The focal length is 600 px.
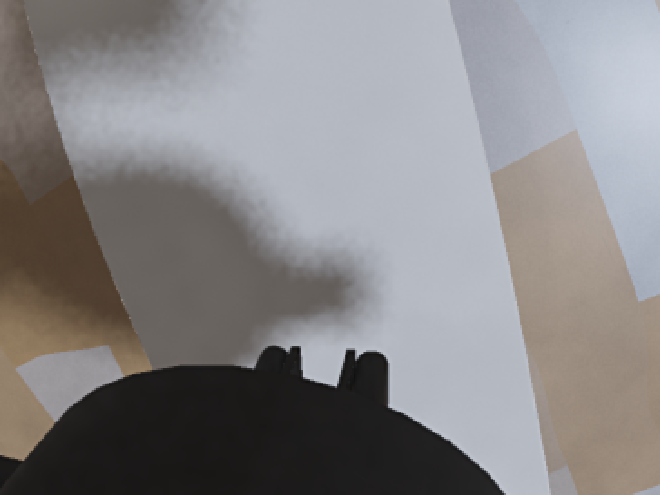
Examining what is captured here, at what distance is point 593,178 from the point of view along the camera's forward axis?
16.8cm

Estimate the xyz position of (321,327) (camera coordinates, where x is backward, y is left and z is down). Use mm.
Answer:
(-165, 2, 22)

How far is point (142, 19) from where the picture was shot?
0.14 m

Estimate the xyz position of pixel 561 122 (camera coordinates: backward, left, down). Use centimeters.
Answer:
(-16.4, -6.8, -3.7)

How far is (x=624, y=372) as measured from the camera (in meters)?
0.19

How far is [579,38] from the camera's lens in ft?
0.51

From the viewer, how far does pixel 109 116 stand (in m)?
0.15

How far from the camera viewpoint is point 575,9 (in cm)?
15.2

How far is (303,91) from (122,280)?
7.6 cm

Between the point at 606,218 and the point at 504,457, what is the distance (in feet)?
0.27

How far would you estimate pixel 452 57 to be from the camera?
13.6 centimetres

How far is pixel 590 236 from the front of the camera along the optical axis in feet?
0.57
